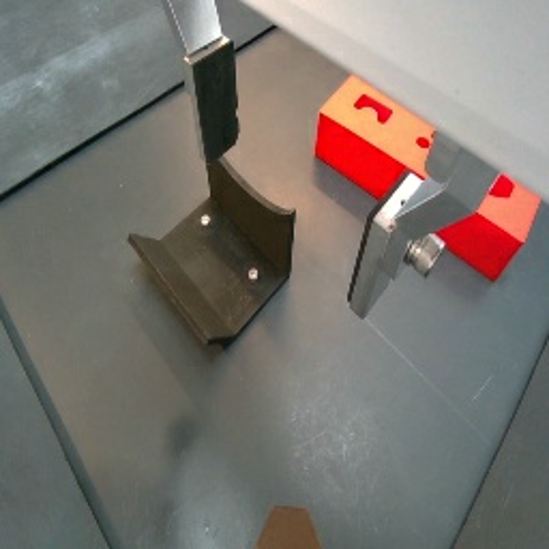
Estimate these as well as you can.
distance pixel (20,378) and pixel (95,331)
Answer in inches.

approx. 2.5 in

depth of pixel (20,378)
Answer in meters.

approx. 0.281 m

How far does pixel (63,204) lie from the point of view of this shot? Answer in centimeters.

approx. 38.9 cm

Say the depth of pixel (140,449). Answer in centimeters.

approx. 27.2 cm

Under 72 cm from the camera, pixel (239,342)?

yes

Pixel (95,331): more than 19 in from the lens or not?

no

